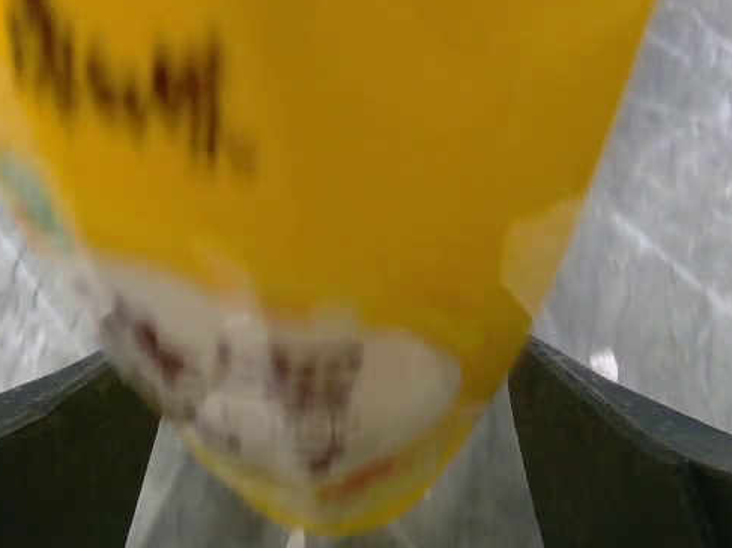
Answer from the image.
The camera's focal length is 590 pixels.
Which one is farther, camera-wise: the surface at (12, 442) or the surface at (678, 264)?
surface at (678, 264)
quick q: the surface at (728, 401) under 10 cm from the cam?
nope
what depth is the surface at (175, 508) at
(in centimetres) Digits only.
15.9
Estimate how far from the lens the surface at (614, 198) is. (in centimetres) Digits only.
21.3
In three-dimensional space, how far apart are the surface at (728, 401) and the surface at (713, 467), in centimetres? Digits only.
13.0
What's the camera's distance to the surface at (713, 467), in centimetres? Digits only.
6.8
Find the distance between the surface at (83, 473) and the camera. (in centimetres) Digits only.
10.4
